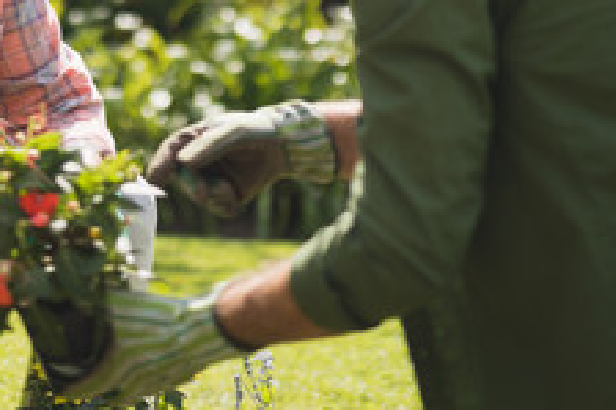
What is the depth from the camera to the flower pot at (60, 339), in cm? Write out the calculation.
Edges: (26, 332), (113, 332)
Actual size parallel to the image plane ≈ 12.5 cm
Size in pixels = 113 - 26 = 87 px
Focal length ≈ 1350 px
Depth = focal length × actual size / size in pixels = 1350 × 12.5 / 87 = 194.0 cm
